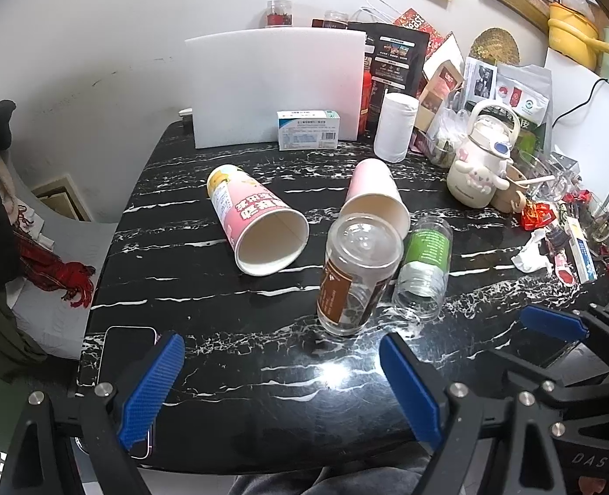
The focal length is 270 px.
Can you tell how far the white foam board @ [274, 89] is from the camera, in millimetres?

around 468 mm

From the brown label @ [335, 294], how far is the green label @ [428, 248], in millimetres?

around 137 mm

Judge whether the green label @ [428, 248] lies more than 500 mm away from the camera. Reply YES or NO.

NO

